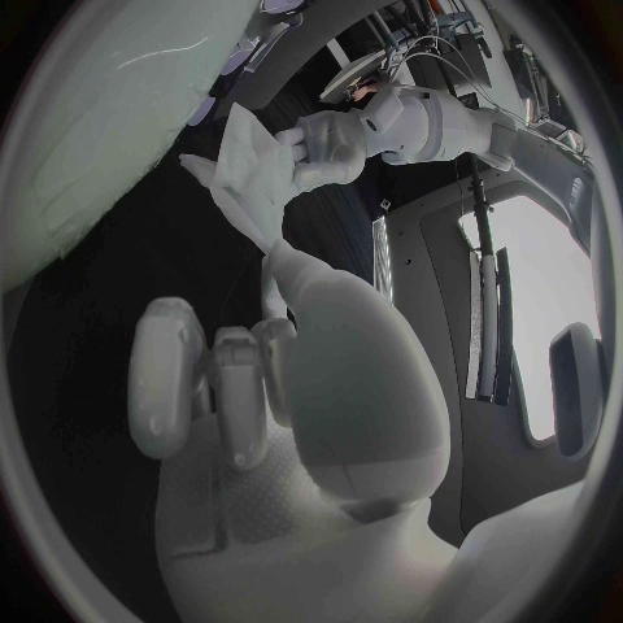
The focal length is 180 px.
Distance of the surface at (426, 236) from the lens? Close to 174.8 centimetres.
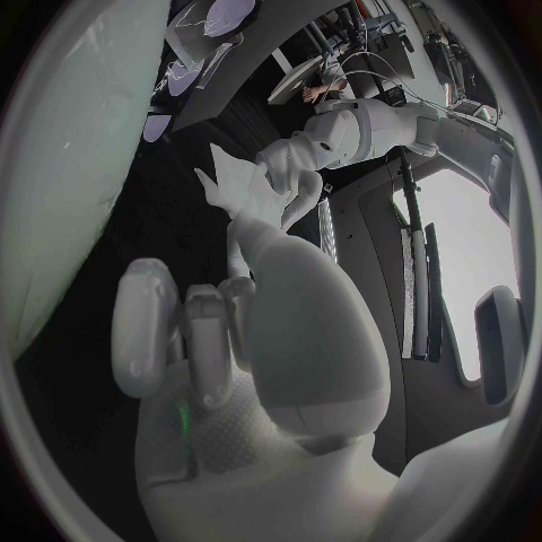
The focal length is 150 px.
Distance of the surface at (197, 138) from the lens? Close to 72.8 centimetres.
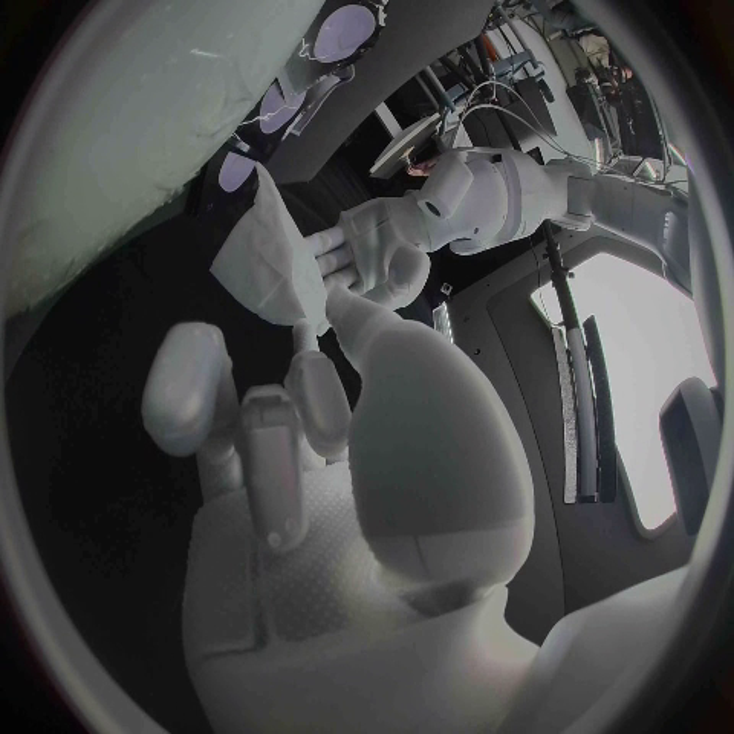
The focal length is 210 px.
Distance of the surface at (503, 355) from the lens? Close to 158.3 centimetres.
